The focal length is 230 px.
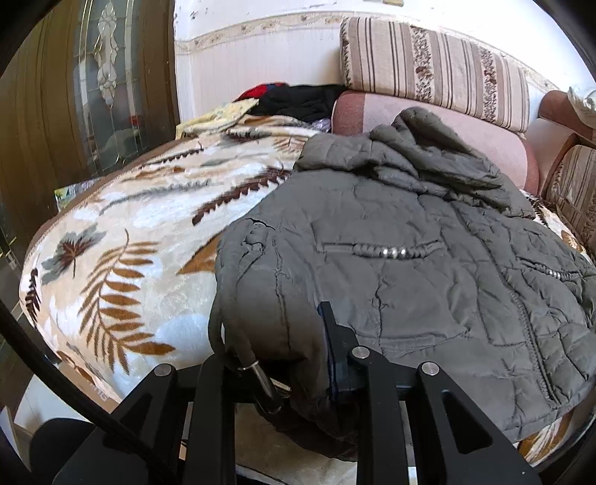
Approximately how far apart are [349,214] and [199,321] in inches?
7.02

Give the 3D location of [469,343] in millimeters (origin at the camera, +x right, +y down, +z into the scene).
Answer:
(117, 64, 113)

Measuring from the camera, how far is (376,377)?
6.2cm

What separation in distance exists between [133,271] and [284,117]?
0.679 m

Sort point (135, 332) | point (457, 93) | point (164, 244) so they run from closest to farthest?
point (135, 332)
point (164, 244)
point (457, 93)

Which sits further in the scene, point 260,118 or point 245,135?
point 260,118

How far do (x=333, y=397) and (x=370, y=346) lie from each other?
66 mm

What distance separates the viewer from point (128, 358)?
0.132 meters

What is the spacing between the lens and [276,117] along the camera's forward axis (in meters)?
0.680

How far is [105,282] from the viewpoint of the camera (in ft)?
0.585

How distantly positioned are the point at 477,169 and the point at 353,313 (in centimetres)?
32.4

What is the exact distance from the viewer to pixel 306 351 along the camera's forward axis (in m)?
0.076

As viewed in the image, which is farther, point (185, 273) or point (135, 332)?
point (185, 273)

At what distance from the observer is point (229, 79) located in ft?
2.854

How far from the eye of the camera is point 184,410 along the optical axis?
6.1 centimetres

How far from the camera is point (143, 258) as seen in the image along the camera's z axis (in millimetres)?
209

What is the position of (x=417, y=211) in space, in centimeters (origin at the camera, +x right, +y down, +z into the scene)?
(14.8, -4.6, 25.2)

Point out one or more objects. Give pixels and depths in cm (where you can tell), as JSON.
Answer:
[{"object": "grey quilted hooded jacket", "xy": [410, 254], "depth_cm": 19.0}, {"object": "leaf-patterned blanket", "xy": [123, 261], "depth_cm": 20.3}, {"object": "wooden glass door", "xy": [93, 86]}, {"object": "pink bolster", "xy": [484, 142]}]
